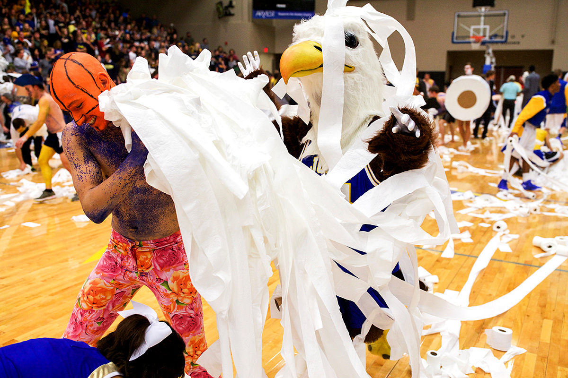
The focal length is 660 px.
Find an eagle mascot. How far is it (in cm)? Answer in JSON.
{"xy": [357, 117], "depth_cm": 328.8}
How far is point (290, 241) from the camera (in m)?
2.792
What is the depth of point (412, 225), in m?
2.995
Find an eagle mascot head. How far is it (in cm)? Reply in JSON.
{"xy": [354, 76], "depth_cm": 329.0}
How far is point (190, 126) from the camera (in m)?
2.668
